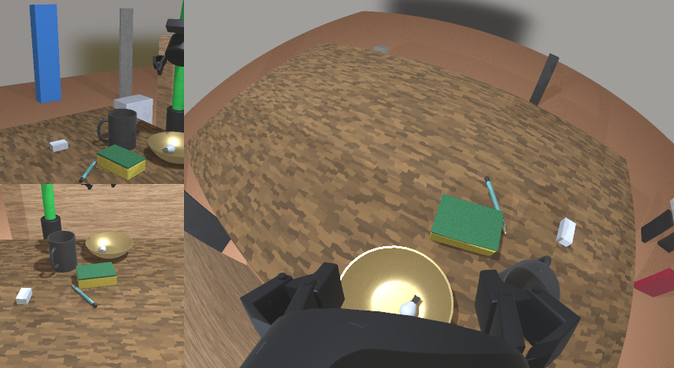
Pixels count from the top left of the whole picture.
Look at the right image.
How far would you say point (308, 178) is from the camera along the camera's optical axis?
1.347 feet

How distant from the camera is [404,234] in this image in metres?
0.366

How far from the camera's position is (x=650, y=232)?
1.184m

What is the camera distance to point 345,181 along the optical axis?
0.415m

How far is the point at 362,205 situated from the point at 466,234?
7.73 inches

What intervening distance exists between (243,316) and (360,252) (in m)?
0.678

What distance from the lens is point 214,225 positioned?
880 mm

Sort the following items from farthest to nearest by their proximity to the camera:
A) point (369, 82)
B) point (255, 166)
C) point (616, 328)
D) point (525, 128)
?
point (369, 82) > point (525, 128) > point (255, 166) > point (616, 328)

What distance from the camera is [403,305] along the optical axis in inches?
10.92

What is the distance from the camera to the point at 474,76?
2311 mm

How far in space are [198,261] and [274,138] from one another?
66.1 cm

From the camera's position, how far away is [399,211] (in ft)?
1.275

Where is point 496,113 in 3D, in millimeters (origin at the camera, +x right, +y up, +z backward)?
(194, 203, -581)

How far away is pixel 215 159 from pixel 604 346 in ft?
3.498

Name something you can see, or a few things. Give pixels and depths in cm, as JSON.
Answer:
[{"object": "bulb", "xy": [410, 307], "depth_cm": 27.6}, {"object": "sponge", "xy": [467, 225], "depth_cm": 34.3}, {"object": "block", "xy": [566, 232], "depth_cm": 36.6}, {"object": "bowl", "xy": [397, 283], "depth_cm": 31.5}, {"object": "pen", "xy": [494, 198], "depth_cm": 41.0}]

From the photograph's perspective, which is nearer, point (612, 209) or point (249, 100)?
point (612, 209)

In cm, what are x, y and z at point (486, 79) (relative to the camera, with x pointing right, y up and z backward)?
(67.5, 123.7, -231.1)

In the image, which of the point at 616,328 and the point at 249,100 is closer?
the point at 616,328
